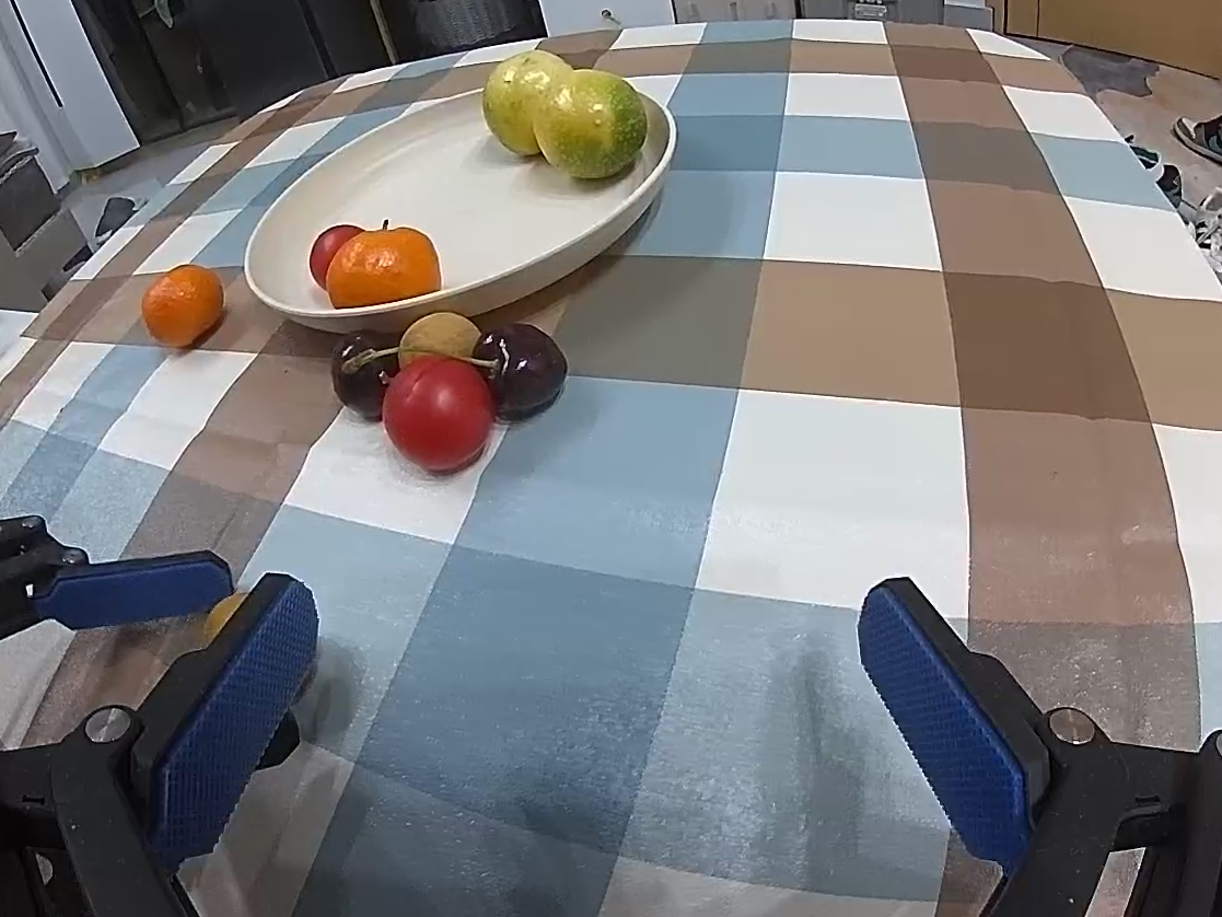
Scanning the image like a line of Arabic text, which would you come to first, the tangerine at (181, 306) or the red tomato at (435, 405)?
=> The red tomato
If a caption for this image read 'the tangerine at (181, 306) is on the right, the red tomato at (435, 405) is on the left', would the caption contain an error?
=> Yes
